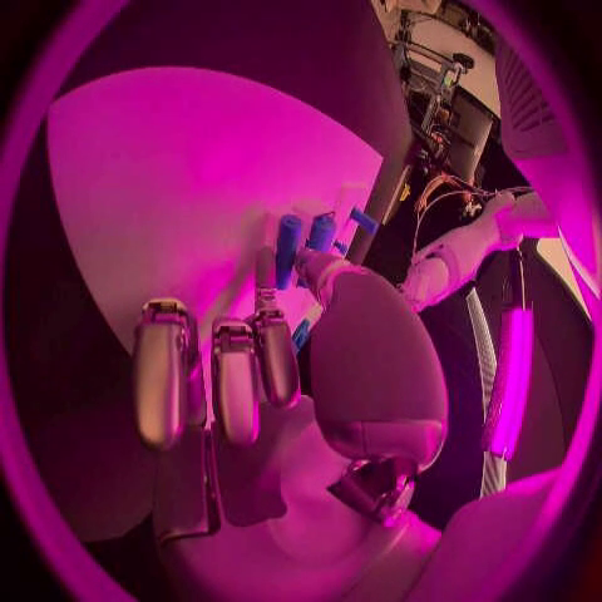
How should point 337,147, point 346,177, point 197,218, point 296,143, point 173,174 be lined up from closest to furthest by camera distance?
point 173,174 → point 197,218 → point 296,143 → point 337,147 → point 346,177

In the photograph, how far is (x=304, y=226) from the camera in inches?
5.45

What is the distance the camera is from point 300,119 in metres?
0.092

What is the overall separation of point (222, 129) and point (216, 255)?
0.060 m

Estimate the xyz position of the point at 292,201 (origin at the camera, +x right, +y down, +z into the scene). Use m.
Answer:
(-0.003, -0.066, 0.133)

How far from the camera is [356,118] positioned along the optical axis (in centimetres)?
13.6

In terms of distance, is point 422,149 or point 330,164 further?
point 422,149

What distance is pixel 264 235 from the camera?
0.127 m

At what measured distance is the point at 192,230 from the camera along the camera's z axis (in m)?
0.077

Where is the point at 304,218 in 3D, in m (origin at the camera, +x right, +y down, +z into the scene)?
(0.006, -0.054, 0.134)

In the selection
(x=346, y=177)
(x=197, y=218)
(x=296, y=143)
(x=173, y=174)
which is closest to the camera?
(x=173, y=174)

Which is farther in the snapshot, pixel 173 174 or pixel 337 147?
pixel 337 147

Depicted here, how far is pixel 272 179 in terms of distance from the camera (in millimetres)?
105

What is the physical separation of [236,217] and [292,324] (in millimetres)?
222

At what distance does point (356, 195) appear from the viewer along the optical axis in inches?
9.45

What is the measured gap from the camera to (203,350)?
131 millimetres

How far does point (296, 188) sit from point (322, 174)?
3.9 cm

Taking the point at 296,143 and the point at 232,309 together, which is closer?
the point at 296,143

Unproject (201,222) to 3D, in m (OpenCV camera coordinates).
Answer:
(-0.052, -0.034, 0.080)

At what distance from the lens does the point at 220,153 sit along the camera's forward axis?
0.222 feet

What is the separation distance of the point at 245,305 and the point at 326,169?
0.432ft

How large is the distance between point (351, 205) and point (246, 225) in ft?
0.645
